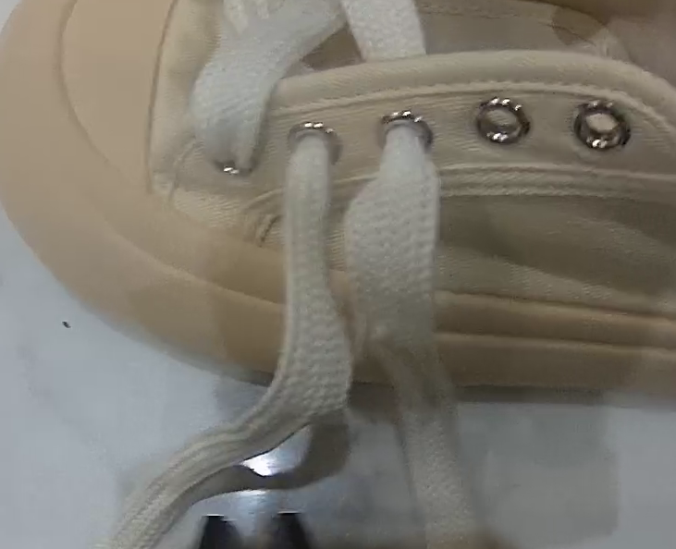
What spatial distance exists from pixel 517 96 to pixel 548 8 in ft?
0.321

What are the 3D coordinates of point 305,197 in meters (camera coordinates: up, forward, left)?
(0.013, 0.112, 0.005)

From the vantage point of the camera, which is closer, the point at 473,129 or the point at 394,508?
the point at 473,129

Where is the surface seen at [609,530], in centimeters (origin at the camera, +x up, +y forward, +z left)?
(-5.8, 14.6, -6.6)

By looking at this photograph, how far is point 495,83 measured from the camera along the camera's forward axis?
10.2 centimetres

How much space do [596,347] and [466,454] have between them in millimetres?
41

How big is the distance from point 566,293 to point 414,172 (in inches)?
1.66

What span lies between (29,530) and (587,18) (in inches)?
8.00

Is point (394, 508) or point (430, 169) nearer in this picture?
point (430, 169)

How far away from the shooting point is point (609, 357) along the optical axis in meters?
0.131

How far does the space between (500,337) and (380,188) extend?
0.141 feet

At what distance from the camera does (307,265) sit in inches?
4.49

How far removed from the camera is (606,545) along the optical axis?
5.69 inches

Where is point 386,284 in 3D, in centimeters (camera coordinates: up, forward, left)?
(-0.1, 10.8, -0.8)

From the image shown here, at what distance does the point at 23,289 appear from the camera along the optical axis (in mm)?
162

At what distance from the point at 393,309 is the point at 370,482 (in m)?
0.058

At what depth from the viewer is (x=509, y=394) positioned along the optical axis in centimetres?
15.7

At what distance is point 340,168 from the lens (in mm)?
115

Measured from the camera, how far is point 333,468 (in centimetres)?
15.3

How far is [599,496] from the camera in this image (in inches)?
5.85
